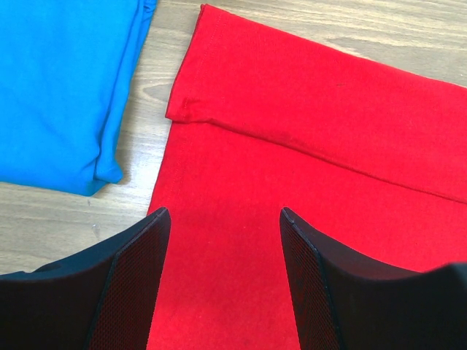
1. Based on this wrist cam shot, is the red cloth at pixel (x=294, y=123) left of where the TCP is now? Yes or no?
No.
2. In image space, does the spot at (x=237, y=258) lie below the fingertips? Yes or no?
Yes.
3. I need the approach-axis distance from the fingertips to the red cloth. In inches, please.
4.9 in.
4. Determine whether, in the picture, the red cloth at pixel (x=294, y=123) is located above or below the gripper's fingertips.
Above.
